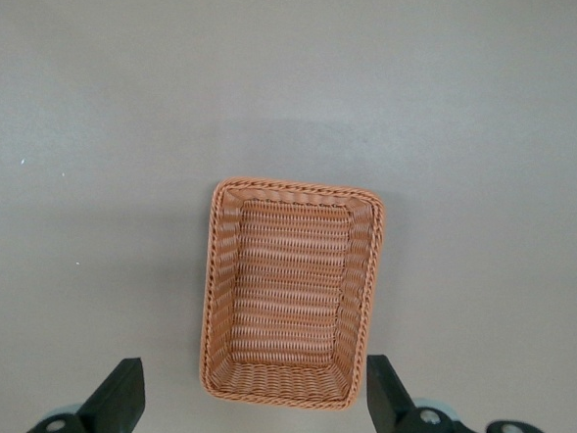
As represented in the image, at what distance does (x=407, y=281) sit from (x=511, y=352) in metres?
0.212

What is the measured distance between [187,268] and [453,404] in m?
0.497

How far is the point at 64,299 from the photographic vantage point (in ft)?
2.031

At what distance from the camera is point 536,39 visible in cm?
56.1

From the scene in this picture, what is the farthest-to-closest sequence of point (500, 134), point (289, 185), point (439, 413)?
point (500, 134), point (289, 185), point (439, 413)

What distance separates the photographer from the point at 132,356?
0.627m

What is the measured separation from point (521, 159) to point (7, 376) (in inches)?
36.15

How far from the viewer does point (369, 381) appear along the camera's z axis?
143 mm

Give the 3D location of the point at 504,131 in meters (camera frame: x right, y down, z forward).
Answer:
(0.326, -0.128, 0.577)

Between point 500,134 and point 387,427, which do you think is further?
point 500,134

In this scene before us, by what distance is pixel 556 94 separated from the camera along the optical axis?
56.9 cm

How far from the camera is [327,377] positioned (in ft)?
2.001

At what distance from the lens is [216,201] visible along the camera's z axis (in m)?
0.540

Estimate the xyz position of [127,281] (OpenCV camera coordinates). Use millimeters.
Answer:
(-265, 107, 614)

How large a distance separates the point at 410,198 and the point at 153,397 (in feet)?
1.779

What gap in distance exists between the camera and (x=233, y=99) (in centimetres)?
57.8

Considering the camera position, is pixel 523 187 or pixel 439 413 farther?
pixel 523 187

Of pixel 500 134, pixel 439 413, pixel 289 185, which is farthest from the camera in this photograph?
pixel 500 134

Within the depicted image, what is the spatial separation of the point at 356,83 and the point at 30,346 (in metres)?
0.688

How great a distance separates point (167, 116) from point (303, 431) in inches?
22.37

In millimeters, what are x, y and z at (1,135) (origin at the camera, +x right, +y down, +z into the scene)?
(-456, -129, 590)

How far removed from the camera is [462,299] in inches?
23.97

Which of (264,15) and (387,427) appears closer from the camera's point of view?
(387,427)
